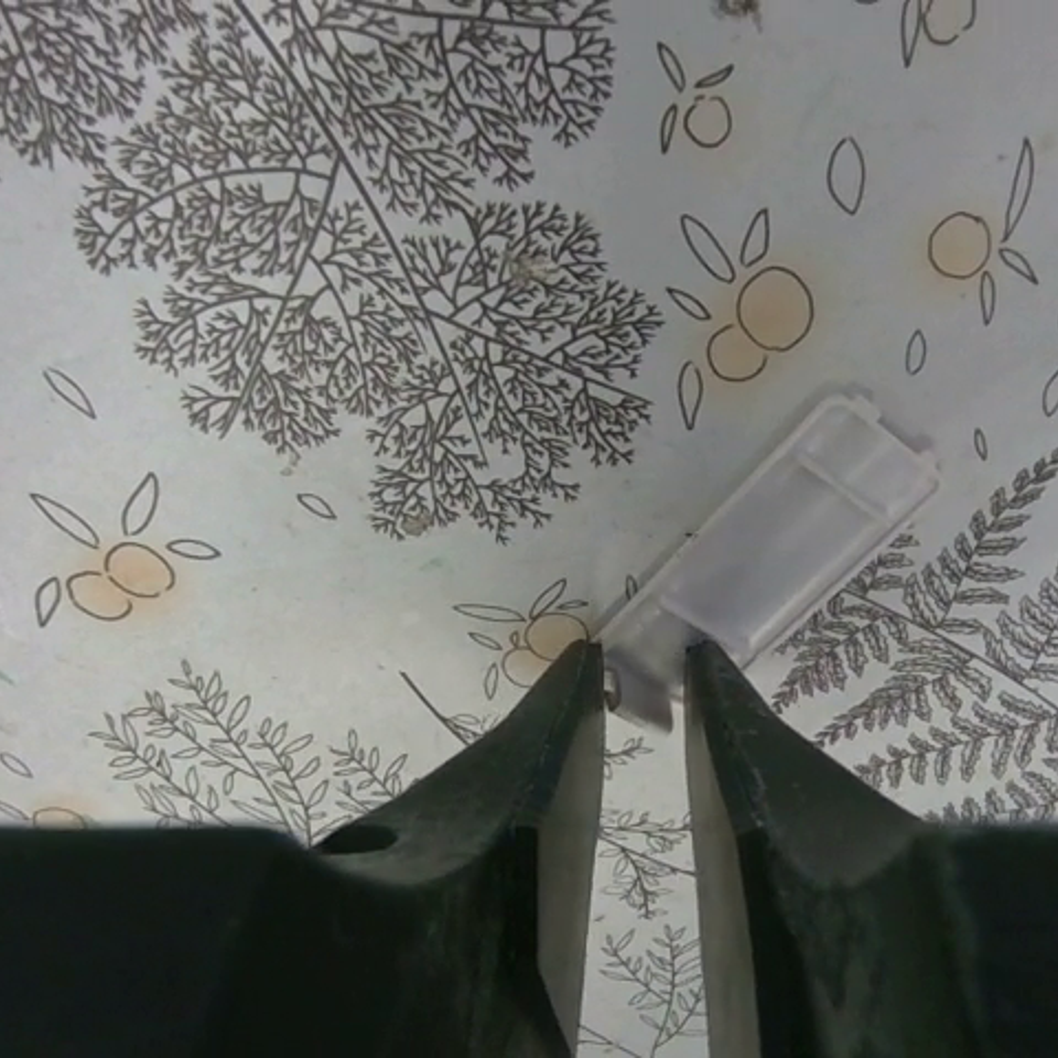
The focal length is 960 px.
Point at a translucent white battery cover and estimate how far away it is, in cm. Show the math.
Location: (785, 536)
Opposite edges: (626, 698), (891, 433)
Size in the image = sqrt((891 - 626)^2 + (698 - 433)^2) = 375 px
Physical size: about 6.0 cm
Distance = focal length * physical size / size in the image = 960 * 6.0 / 375 = 15.4 cm
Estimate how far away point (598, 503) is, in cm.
13.5
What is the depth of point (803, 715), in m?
0.162
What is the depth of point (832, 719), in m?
0.163
